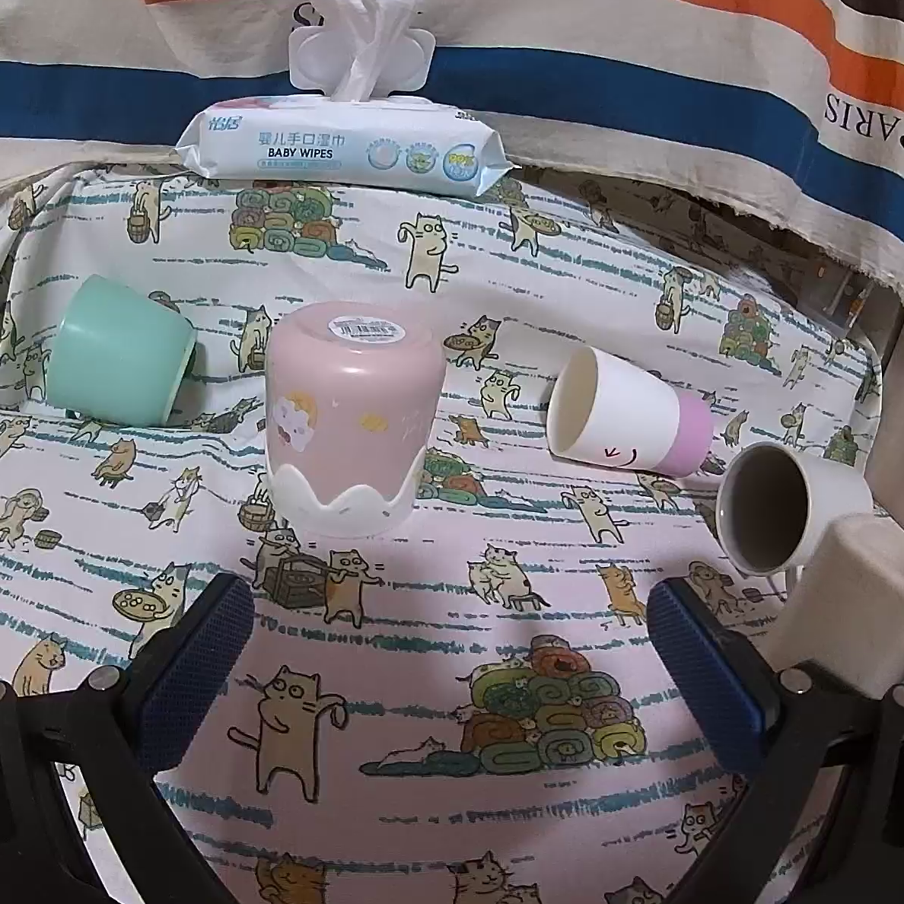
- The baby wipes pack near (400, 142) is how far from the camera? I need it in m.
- About 0.244 m
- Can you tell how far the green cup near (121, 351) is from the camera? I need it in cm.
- About 22.9 cm
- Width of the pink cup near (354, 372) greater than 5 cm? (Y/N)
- Y
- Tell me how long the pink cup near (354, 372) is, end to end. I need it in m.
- About 0.113 m
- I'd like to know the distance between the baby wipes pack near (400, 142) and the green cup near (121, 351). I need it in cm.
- About 21.3 cm
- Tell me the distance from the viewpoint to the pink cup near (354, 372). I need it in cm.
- About 17.9 cm
